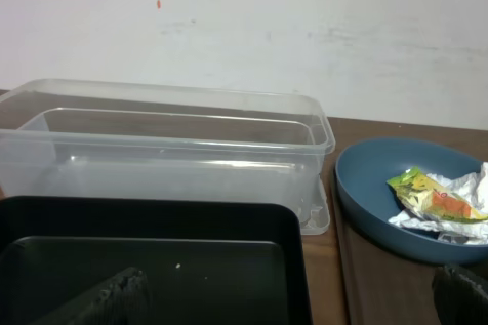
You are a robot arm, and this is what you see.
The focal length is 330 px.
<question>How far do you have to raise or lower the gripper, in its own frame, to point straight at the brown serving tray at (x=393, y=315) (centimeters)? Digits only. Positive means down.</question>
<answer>15.7</answer>
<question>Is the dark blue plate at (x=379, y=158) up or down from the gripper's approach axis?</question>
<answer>down</answer>
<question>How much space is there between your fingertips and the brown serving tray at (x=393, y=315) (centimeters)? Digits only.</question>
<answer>21.5</answer>
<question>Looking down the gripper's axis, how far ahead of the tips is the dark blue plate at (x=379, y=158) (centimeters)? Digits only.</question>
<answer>32.6</answer>
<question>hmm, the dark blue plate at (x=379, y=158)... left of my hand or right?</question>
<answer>right</answer>
